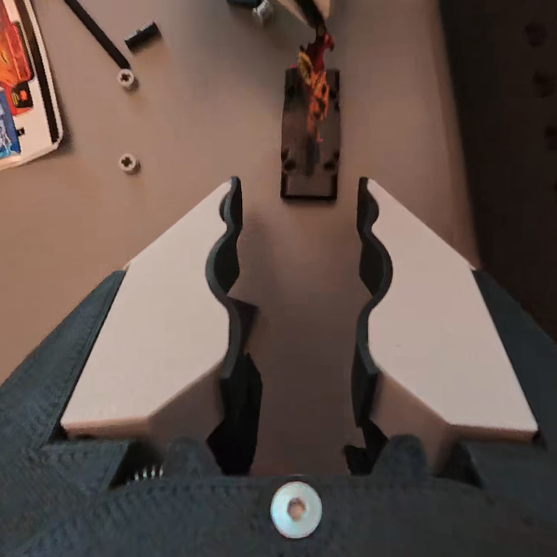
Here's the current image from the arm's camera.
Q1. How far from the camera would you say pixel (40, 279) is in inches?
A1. 6.8

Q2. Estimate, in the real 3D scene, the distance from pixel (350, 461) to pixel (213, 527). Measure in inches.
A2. 4.9

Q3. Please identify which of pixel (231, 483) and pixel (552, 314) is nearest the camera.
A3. pixel (231, 483)

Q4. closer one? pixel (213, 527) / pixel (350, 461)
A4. pixel (213, 527)

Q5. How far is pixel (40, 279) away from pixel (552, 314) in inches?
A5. 7.8

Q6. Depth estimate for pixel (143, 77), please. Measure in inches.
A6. 6.8

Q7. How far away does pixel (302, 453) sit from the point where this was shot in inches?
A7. 6.6

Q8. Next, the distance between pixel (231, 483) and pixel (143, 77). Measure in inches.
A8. 6.8

